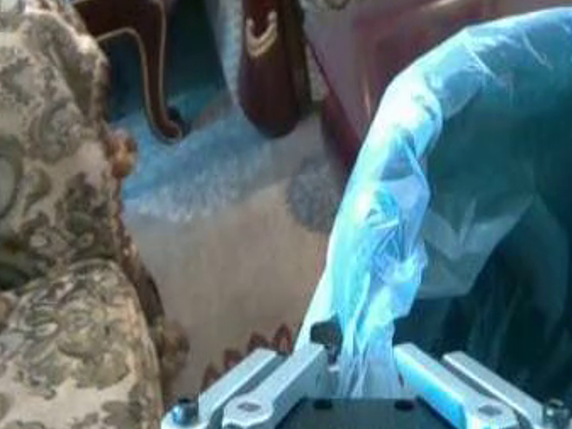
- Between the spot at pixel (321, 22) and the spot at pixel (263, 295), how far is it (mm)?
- roughly 525mm
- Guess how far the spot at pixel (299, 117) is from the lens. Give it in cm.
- That's 149.8cm.
